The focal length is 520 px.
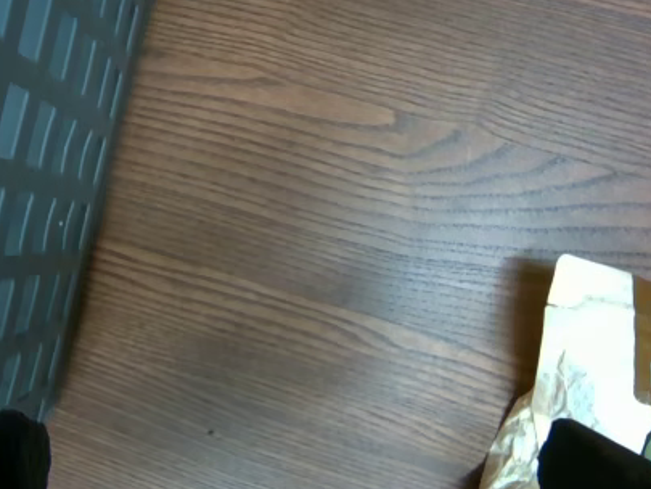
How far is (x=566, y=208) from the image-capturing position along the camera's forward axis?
31.6 centimetres

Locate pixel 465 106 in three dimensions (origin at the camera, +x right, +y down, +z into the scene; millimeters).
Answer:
(82, -81, 316)

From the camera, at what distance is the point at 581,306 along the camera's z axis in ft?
0.887

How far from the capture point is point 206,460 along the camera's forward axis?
0.314m

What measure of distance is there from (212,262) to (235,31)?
14.1 centimetres

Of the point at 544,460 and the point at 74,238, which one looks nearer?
the point at 544,460

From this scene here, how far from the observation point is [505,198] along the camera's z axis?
31.6cm

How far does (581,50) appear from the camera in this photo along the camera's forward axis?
1.039 feet

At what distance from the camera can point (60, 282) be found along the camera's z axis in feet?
0.866

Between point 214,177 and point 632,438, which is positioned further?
point 214,177

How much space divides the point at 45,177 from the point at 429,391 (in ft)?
0.781

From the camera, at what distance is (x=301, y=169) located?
315 millimetres

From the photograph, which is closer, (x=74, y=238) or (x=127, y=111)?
(x=74, y=238)

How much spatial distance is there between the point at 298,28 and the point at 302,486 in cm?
27.8

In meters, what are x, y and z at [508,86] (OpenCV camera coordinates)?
(0.107, -0.093, 0.316)

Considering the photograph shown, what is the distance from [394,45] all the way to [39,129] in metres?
0.205

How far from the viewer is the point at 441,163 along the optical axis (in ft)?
1.036

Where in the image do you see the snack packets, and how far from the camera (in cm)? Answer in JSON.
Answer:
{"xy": [648, 370], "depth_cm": 26.3}
